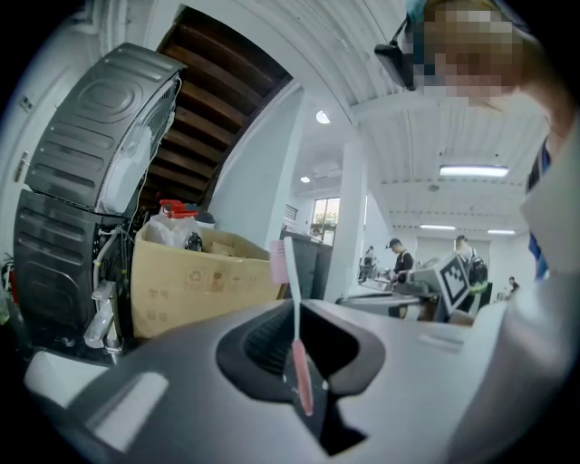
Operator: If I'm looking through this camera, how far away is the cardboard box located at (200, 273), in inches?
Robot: 12.8 inches
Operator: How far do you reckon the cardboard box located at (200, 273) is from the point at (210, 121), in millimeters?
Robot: 1742 millimeters
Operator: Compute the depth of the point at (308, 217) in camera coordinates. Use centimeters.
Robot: 470.7 centimeters
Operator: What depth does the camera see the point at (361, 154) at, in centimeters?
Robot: 140.9 centimeters
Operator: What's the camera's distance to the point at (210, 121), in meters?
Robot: 1.168 meters
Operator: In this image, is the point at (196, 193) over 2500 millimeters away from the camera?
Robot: Nope
